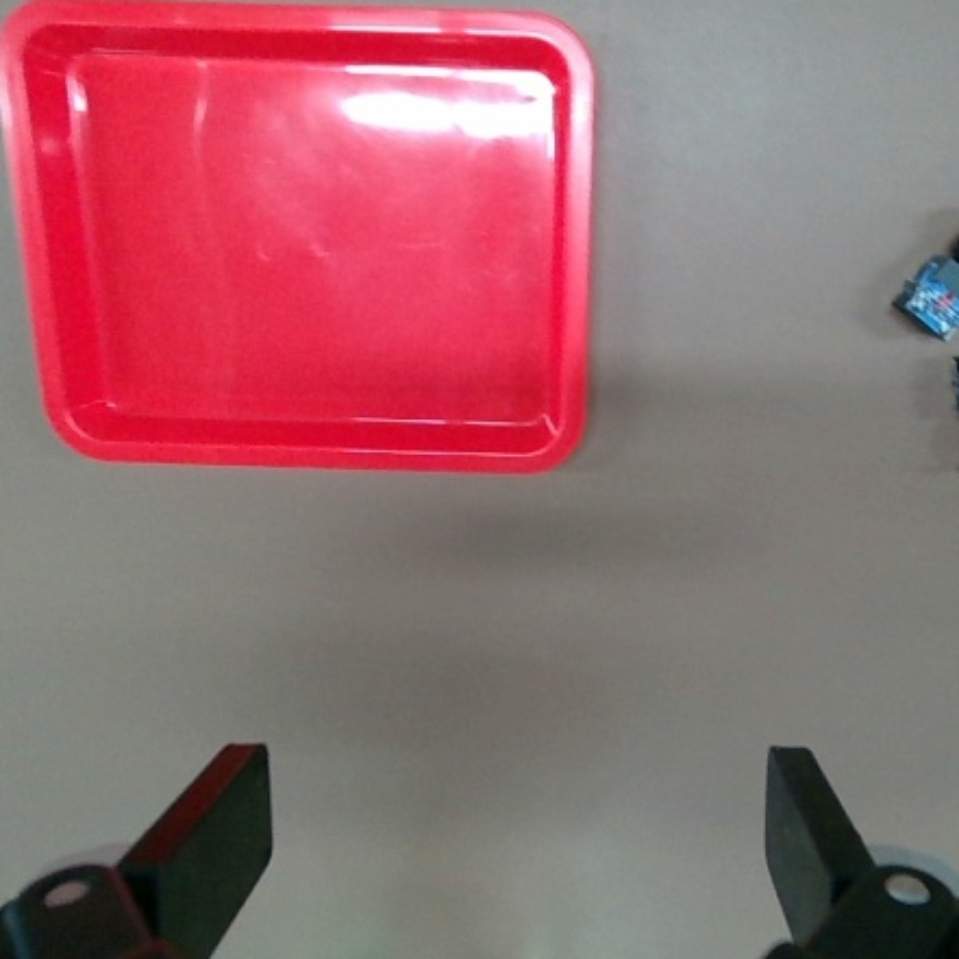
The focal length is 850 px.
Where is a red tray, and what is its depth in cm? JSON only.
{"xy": [303, 220], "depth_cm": 51.2}
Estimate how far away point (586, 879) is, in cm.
64.1
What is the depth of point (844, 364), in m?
0.538
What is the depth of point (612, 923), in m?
0.651
